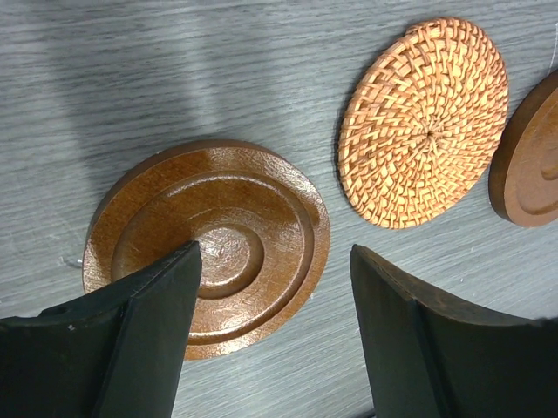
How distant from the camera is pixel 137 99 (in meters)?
0.12

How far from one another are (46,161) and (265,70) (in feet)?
0.28

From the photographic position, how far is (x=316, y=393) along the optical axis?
0.24 m

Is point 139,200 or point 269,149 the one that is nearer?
point 139,200

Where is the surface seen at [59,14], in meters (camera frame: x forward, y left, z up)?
(0.103, 0.067, 0.060)

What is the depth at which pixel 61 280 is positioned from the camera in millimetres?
138

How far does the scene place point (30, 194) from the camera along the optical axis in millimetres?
121

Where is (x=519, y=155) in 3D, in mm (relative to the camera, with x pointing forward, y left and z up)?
(200, -142, 33)

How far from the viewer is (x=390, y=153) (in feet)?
0.55

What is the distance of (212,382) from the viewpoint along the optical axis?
19.8 cm

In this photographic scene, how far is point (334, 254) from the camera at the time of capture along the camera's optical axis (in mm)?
191

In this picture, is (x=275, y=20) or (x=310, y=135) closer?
(x=275, y=20)

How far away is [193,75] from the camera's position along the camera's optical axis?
12.5cm

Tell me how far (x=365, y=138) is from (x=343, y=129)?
0.042 feet

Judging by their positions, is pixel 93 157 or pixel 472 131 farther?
pixel 472 131

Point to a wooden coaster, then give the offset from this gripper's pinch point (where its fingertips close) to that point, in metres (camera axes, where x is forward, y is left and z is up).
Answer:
[226, 235], offset (-0.001, 0.021, 0.006)

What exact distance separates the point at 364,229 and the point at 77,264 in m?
0.14

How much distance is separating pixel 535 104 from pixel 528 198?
0.220 ft
